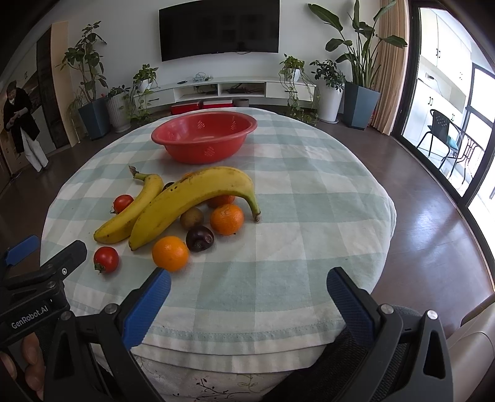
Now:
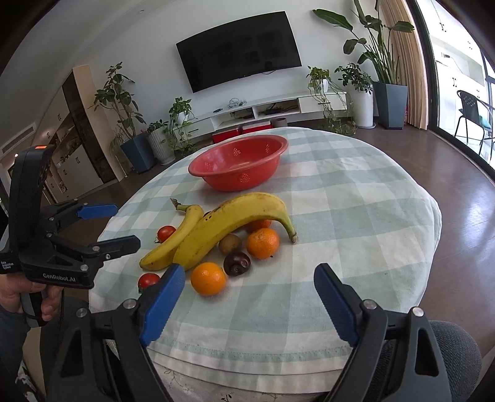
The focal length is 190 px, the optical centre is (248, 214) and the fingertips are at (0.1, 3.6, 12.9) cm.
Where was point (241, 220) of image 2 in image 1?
[208, 193]
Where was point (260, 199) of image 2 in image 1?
[229, 174]
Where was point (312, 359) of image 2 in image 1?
[283, 337]
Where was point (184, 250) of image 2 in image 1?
[144, 222]
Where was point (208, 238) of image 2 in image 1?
[172, 210]
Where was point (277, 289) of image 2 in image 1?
[242, 267]
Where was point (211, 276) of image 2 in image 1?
[175, 251]
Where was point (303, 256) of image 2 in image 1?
[266, 235]
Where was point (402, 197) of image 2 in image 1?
[362, 192]
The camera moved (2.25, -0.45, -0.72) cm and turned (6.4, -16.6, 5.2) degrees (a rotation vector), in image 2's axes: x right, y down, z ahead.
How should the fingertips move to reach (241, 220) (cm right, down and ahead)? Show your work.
Match in image 1: (208, 193)
Lens distortion: small
With the camera's turn undone = (208, 193) rotated by (-6.4, 16.6, -5.2) degrees = (263, 216)
Parallax in x = 263 − 241 = 22 px
Pixels from centre = 263 − 248 = 15 px
Depth = (focal length × move right − pixels from centre × move ahead) ÷ parallax = (190 × 2.25 − 15 × (-0.72)) ÷ 22 = (427.5 − (-10.8)) ÷ 22 = 438.3 ÷ 22 = 19.9 cm
Right of the camera = (x − centre x) × depth ÷ focal length = (241 − 248) × 19.9 ÷ 190 = -0.7 cm
Down from the camera = (y − centre y) × depth ÷ focal length = (220 − 214) × 19.9 ÷ 190 = 0.6 cm
From the fingertips = (right, down, depth) − fingertips = (-0.7, 0.6, 19.9) − (0.1, 3.6, 12.9) = (-0.8, -3.0, 7.0) cm
Between the fingers? no
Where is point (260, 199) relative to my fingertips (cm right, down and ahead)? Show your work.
Match in image 1: (229, 174)
Lens distortion: small
With the camera's turn undone = (229, 174) rotated by (-6.4, 16.6, -5.2) degrees = (282, 195)
Parallax in x = 282 − 260 = 22 px
Pixels from centre = 282 − 248 = 34 px
Depth = (focal length × move right − pixels from centre × move ahead) ÷ parallax = (190 × 2.25 − 34 × (-0.72)) ÷ 22 = (427.5 − (-24.48)) ÷ 22 = 451.98 ÷ 22 = 20.5 cm
Right of the camera = (x − centre x) × depth ÷ focal length = (260 − 248) × 20.5 ÷ 190 = 1.3 cm
Down from the camera = (y − centre y) × depth ÷ focal length = (199 − 214) × 20.5 ÷ 190 = -1.6 cm
From the fingertips = (right, down, depth) − fingertips = (1.3, -1.6, 20.5) − (0.1, 3.6, 12.9) = (1.2, -5.2, 7.6) cm
Between the fingers? no
